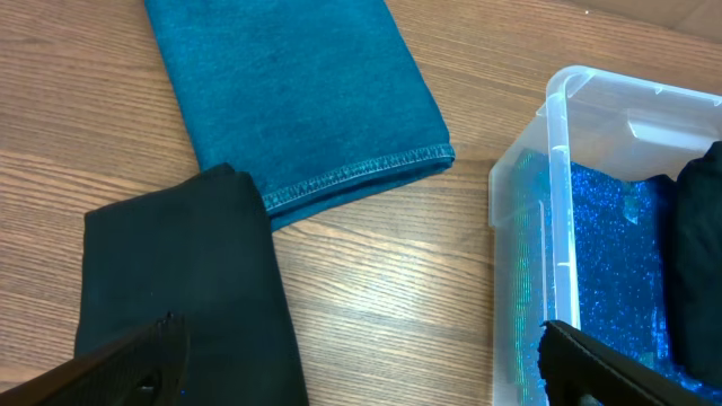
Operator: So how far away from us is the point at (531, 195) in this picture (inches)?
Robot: About 10.9 inches.
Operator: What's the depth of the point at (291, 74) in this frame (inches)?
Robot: About 13.1 inches.
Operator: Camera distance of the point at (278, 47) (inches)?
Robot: About 13.4 inches.
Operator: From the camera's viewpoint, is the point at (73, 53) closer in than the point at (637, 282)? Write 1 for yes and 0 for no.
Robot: 0
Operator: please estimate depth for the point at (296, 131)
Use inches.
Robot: About 12.4 inches.
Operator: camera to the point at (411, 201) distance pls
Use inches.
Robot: About 14.3 inches.
